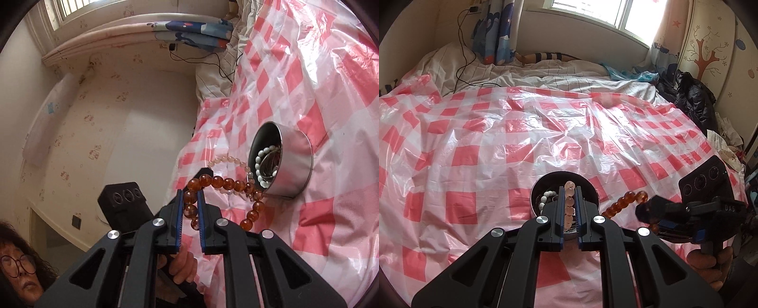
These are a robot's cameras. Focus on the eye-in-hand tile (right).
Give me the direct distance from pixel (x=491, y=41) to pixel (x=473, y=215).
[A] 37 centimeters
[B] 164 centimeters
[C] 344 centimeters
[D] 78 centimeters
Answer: D
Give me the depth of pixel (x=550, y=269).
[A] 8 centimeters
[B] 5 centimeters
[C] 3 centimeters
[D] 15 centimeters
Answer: D
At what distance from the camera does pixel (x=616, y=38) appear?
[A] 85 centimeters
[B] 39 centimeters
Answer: A
